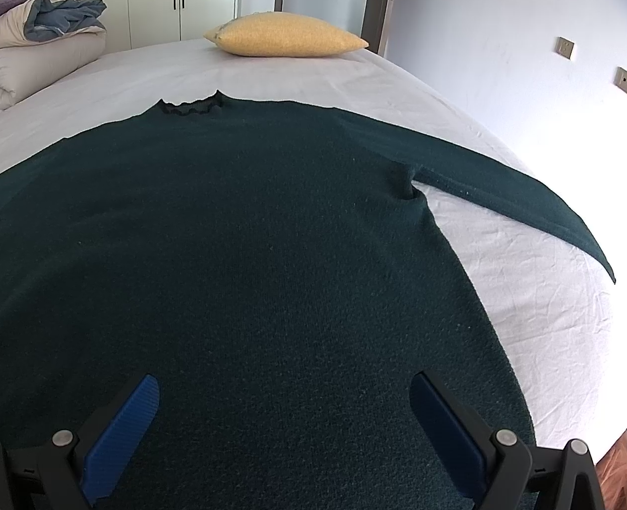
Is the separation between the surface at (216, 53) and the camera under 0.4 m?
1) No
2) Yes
1
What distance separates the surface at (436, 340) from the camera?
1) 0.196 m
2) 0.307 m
1
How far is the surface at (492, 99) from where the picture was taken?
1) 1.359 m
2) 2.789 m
1
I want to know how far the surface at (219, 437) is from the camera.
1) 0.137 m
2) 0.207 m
1
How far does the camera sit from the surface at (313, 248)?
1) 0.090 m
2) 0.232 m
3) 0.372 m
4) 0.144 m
2
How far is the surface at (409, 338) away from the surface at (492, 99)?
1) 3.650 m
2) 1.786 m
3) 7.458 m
2
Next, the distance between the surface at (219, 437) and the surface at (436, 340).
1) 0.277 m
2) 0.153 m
2
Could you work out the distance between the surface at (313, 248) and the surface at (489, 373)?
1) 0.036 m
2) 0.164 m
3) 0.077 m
2
